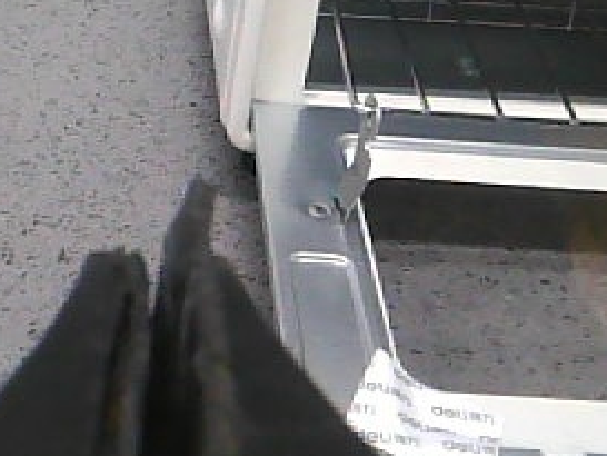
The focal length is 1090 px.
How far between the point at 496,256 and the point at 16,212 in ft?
0.561

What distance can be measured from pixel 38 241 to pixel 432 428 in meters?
0.153

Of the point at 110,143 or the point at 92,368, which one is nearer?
the point at 92,368

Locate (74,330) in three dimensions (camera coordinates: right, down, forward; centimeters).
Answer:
(-2.1, 0.9, 10.0)

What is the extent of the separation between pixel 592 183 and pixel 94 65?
209 millimetres

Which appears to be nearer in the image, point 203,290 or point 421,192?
point 203,290

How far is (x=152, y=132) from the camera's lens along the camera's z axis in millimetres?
431

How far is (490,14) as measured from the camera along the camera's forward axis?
50.7cm

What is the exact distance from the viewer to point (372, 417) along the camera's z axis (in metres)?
0.288

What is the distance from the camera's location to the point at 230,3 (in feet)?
1.251

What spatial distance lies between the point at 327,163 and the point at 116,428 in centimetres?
28.0

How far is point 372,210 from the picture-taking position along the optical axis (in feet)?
1.354

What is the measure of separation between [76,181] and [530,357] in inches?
6.61

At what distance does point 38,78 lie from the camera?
449 millimetres

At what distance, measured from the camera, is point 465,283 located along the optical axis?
1.277 feet

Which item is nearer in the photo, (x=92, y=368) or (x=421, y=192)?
(x=92, y=368)

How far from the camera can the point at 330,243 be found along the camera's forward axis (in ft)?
1.097

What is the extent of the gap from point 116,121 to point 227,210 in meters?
0.068

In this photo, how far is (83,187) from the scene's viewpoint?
39.8 cm

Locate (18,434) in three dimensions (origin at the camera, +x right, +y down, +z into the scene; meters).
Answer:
(-0.021, 0.015, 0.080)

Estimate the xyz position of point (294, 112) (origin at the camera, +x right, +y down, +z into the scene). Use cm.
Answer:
(-0.3, -4.0, 38.1)
